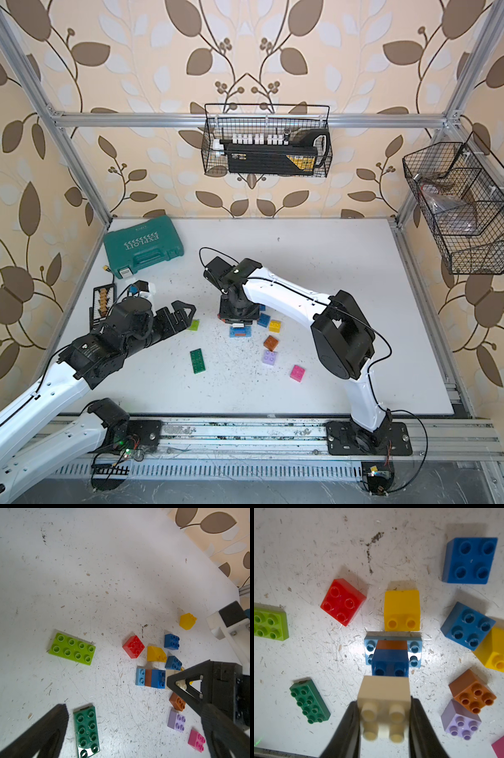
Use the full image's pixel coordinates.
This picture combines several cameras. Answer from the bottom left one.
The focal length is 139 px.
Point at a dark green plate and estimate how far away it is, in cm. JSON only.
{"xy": [86, 731], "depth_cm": 21.0}
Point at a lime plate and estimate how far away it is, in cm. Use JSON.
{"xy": [72, 649], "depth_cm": 21.7}
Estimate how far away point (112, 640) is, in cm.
26.9
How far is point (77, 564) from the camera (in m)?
0.26
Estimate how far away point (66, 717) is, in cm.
9.4
